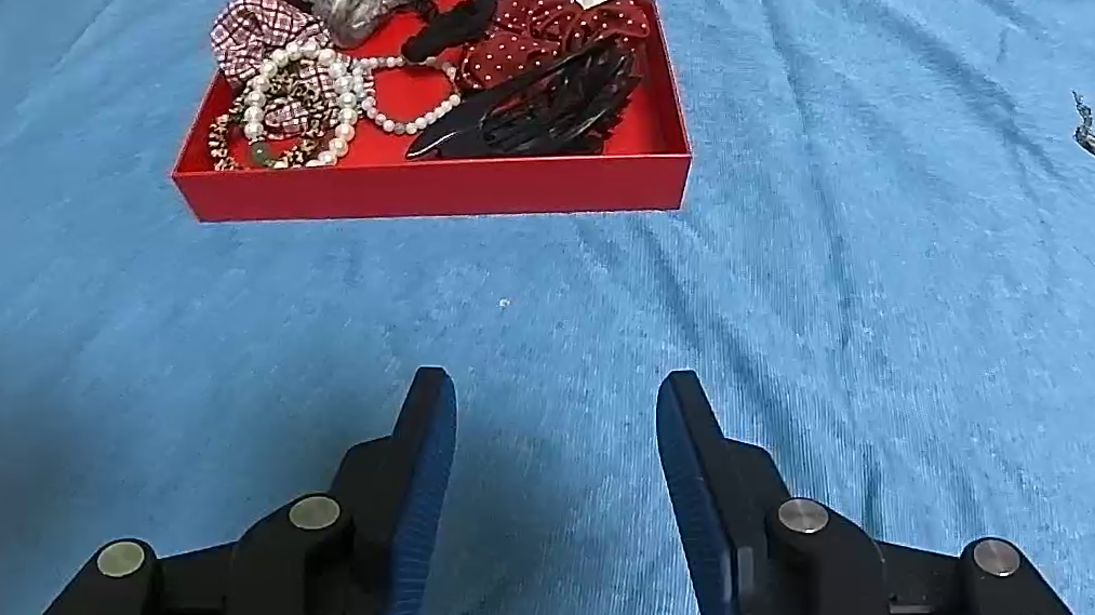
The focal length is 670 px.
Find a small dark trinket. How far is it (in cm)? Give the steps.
Position in the image: (561, 106)
Endpoints: (512, 79), (543, 154)
Size in pixels = √((543 − 512)² + (154 − 79)²) = 81 px
True size ≈ 3.7 cm
Depth = focal length × true size ÷ size in pixels = 670 × 3.7 ÷ 81 = 30.6 cm
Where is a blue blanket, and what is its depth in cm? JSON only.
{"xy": [970, 325], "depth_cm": 25.0}
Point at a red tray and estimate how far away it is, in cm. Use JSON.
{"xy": [639, 169], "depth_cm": 27.7}
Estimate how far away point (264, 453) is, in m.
0.22
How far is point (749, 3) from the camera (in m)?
0.40
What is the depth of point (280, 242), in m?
0.29
